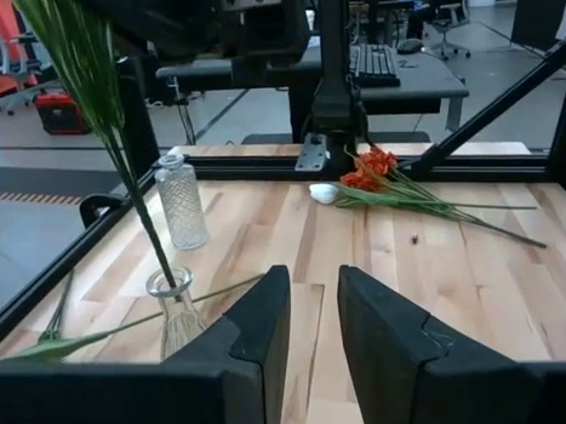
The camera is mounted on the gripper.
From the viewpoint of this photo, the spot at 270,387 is six centimetres away.
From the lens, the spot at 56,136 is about three hundred seventy-four centimetres away.
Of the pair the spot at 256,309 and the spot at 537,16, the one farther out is the spot at 537,16.
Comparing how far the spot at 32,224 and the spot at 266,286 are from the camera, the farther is the spot at 32,224.
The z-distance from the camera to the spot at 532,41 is four hundred eighty-three centimetres.
